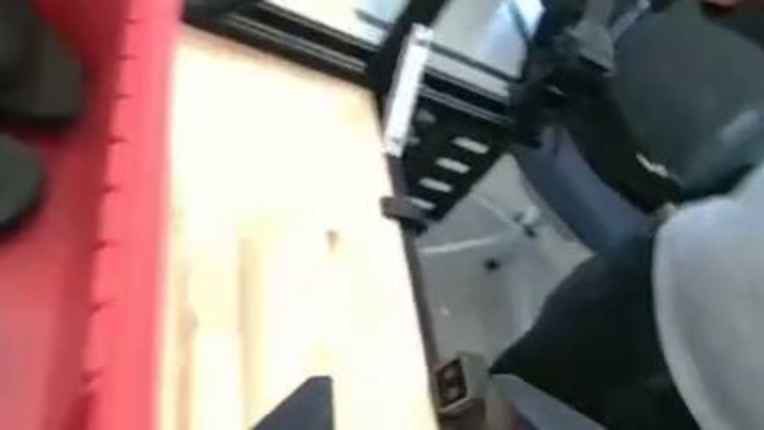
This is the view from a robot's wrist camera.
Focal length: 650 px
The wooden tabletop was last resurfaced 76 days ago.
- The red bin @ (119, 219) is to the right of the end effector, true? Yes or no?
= no
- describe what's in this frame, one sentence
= A blurry, tilted view of a light wooden tabletop with a red plastic bin on the left, black metal framing at the top, and a chair and part of a person on the right.
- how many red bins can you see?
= just one
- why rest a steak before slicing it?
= Resting lets the juices settle and thicken so less runs out when you cut it.
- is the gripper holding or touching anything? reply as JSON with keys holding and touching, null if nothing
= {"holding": null, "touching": null}
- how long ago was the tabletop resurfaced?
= 76 days ago
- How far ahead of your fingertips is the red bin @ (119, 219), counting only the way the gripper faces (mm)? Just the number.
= 181
